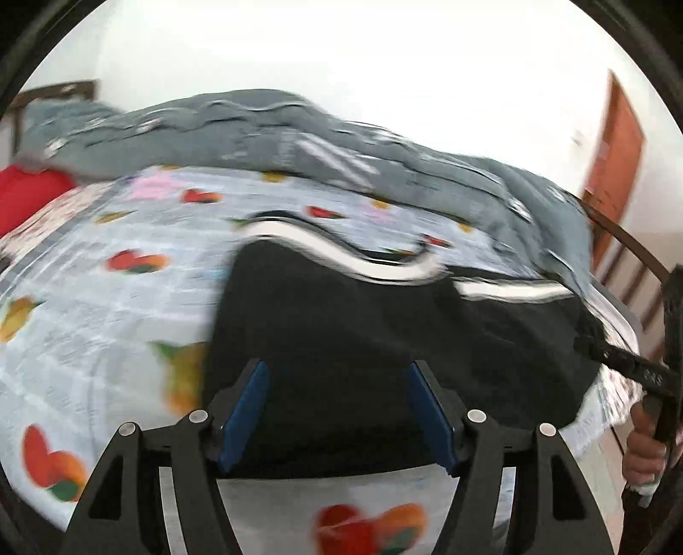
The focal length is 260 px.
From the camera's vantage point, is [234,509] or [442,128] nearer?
[234,509]

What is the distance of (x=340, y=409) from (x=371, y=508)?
7.5 cm

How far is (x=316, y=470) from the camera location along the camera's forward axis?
135 millimetres

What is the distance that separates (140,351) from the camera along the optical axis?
0.514ft

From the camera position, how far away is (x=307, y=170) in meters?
0.512

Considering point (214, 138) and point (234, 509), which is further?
point (214, 138)

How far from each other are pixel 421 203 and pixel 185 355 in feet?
1.899

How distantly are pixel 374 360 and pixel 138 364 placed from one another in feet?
0.585

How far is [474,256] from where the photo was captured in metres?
0.523

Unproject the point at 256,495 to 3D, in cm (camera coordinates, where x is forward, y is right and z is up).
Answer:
(12.2, -4.9, -12.1)

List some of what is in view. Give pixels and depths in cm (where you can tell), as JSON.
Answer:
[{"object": "bed sheet", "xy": [107, 308]}, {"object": "black pants", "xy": [384, 333], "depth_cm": 21.7}]

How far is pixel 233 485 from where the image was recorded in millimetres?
121

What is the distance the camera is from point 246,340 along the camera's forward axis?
181 mm

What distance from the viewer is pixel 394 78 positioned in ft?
2.083

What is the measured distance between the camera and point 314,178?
0.528 meters

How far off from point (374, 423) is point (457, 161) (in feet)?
2.130

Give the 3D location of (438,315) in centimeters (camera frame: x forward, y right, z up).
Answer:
(25.7, 10.4, -1.9)

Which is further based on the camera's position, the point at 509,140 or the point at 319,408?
the point at 509,140
